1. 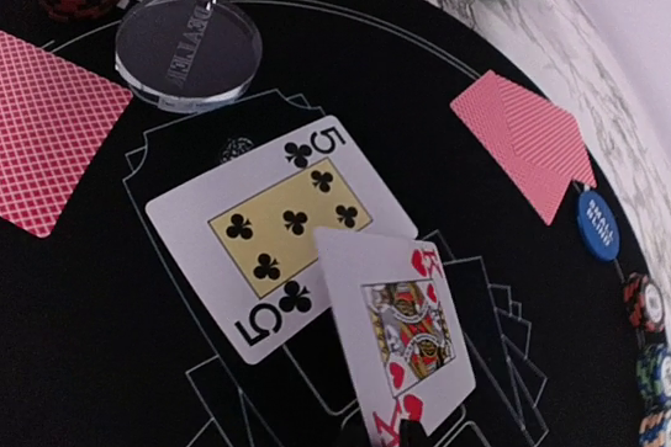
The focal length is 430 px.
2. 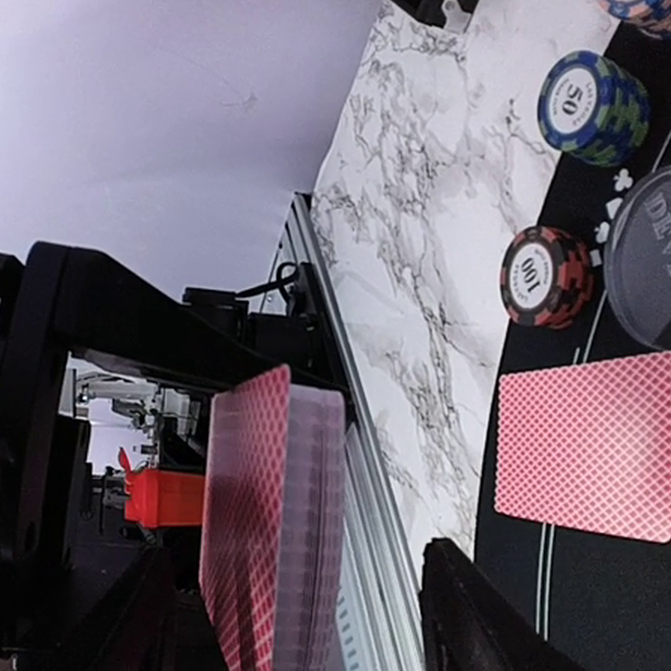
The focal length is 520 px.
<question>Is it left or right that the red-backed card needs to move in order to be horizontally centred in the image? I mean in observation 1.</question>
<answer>right</answer>
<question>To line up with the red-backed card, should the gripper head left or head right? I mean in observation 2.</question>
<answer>right</answer>
